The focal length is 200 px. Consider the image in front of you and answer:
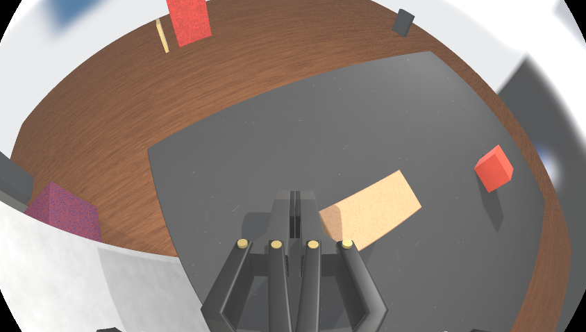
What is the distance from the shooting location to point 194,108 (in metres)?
1.318

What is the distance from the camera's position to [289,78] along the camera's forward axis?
1523 mm

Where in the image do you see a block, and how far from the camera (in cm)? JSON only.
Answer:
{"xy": [494, 169], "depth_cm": 22.2}

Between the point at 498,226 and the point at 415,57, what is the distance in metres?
0.474

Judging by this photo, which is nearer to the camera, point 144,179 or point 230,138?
point 230,138

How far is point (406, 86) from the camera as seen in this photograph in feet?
1.145

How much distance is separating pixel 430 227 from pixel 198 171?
31.3cm

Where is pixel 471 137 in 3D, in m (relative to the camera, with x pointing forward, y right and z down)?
(0.305, 0.389, -0.063)

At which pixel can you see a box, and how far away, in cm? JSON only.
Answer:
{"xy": [371, 212], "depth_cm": 13.9}

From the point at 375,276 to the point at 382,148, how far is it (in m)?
0.175

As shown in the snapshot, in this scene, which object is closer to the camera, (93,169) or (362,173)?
(362,173)

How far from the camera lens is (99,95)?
4.602 ft

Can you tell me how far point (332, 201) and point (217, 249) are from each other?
0.460ft

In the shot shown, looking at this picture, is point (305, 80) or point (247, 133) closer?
point (247, 133)

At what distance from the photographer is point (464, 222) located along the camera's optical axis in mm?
217

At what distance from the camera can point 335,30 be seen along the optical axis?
6.909ft

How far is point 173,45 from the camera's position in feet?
5.933

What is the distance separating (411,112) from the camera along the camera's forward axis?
31.1cm

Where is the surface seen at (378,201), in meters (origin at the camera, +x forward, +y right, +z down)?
(0.144, 0.067, 0.028)
